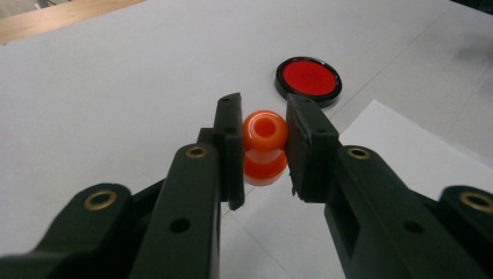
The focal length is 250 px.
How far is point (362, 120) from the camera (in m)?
0.245
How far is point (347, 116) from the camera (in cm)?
24.6
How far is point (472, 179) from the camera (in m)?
0.215
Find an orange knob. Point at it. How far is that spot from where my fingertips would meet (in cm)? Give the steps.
Where the fingertips would meet: at (257, 128), depth ≈ 10.8 cm
Orange knob: at (264, 124), depth ≈ 10.7 cm
Ahead = object depth - fingertip depth = 10.7 - 10.8 = -0.1 cm
Right of the fingertips ≈ 0.3 cm
Down from the fingertips ≈ -0.2 cm
Total distance = √(ahead² + right² + down²) = √((-0.1)² + 0.3² + (-0.2)²) = 0.4 cm
